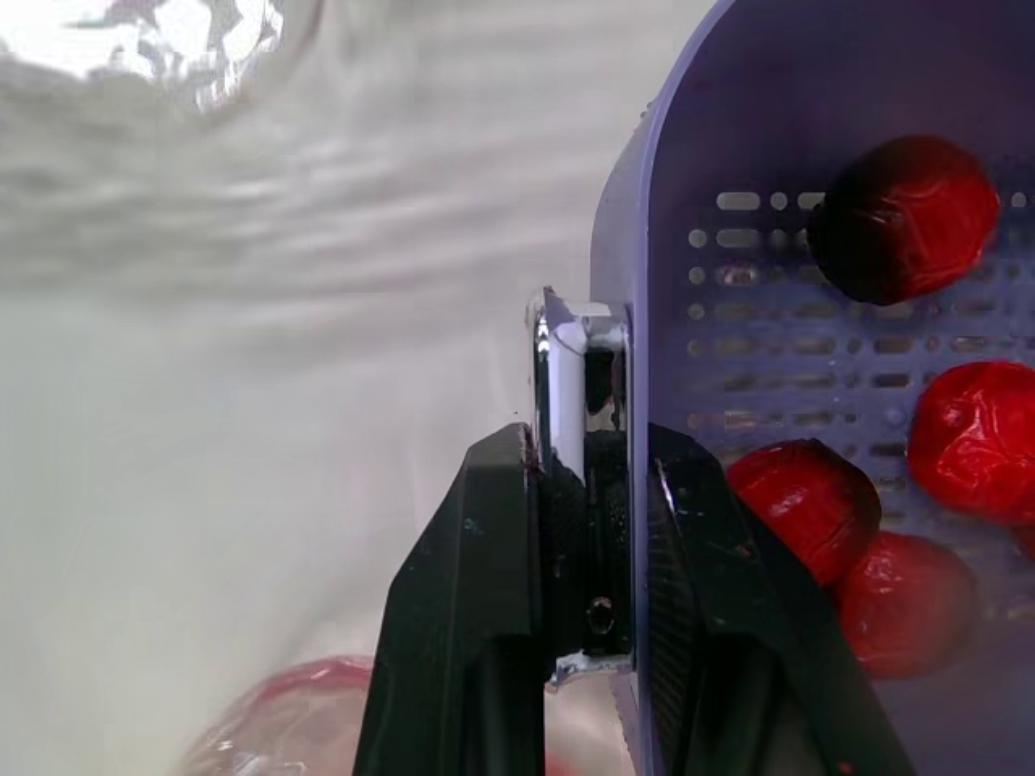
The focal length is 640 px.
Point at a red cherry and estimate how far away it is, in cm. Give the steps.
Pixel: (817, 501)
Edges: (766, 447), (863, 551)
Span in the image = sqrt((863 - 766)^2 + (551 - 447)^2) = 142 px
Real span ≈ 2.7 cm
Distance = focal length * real span / span in the image = 640 * 2.7 / 142 = 12.2 cm
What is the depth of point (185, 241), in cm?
13.8
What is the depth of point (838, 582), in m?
0.125
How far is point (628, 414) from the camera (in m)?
0.073
